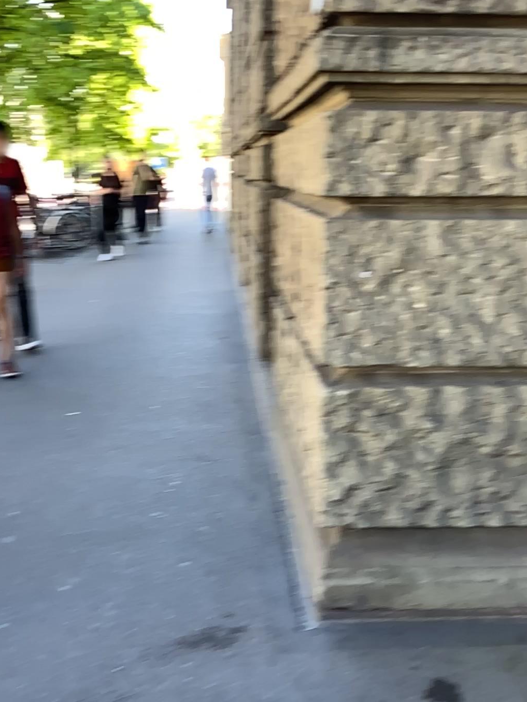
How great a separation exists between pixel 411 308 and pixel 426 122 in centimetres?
54

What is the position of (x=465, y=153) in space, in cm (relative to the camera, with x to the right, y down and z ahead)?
(58, -57, 235)

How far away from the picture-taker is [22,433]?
4356 mm

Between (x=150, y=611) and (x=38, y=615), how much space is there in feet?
1.14

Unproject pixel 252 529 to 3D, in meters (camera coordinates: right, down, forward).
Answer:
(-0.04, 0.69, 3.24)

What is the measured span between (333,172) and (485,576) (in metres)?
1.35

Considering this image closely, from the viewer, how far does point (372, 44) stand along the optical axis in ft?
7.43

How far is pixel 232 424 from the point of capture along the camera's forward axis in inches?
180

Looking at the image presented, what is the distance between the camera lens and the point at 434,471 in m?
2.56

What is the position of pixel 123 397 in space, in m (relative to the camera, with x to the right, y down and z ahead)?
(-0.84, 0.28, 5.02)

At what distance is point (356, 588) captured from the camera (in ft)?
8.62

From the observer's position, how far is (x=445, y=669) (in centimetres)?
237

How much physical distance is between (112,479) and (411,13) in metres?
2.39

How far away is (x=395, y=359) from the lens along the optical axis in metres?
2.48

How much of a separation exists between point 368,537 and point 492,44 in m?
1.52

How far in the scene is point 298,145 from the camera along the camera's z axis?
240cm

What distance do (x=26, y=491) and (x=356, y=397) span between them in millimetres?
1761

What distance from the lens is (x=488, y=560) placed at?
2648mm
